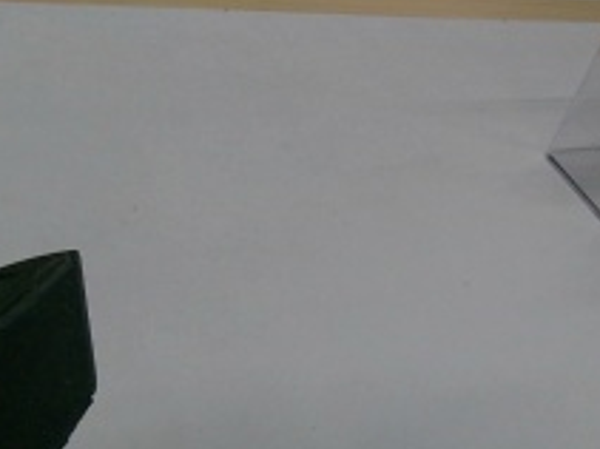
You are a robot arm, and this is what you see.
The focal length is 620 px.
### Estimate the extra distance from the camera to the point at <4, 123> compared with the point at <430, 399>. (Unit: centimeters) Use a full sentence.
The additional distance from the camera to the point at <4, 123>, beyond the point at <430, 399>, is 7.7 cm.

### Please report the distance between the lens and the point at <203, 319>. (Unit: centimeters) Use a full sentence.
Relative to the camera, the point at <203, 319> sits at a depth of 21.9 cm.

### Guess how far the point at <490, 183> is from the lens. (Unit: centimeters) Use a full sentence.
The point at <490, 183> has a depth from the camera of 30.5 cm.

